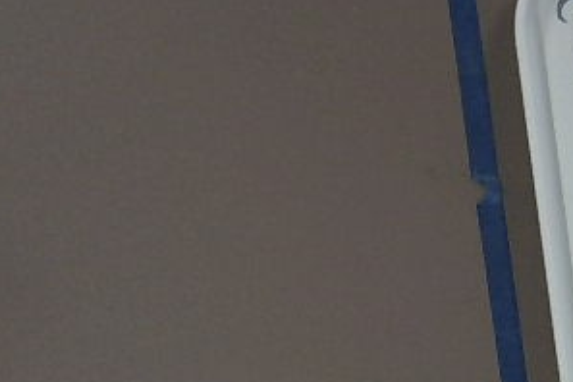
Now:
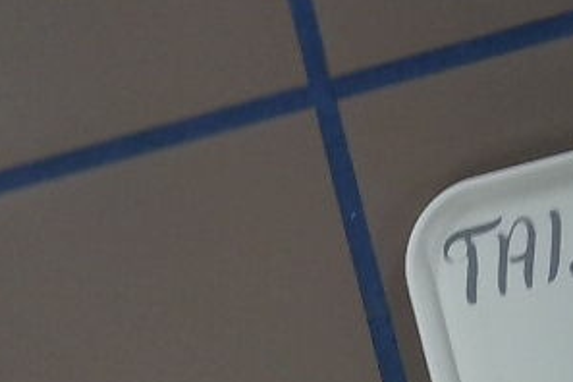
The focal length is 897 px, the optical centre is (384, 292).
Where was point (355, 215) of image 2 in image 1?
out of view
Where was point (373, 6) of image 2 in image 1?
out of view
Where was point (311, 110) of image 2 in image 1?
out of view
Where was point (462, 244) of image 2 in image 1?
out of view
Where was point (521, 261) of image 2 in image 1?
out of view
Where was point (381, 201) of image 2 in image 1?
out of view
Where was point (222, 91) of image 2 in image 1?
out of view
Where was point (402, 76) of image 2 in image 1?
out of view
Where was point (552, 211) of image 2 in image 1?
out of view
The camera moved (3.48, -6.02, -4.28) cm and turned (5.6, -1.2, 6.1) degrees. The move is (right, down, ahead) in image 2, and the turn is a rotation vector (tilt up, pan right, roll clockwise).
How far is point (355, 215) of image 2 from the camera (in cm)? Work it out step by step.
In image 1: out of view, so can't triangulate
Estimated depth ≈ 37.8 cm
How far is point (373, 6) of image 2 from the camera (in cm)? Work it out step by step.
In image 1: out of view, so can't triangulate
Estimated depth ≈ 37.7 cm
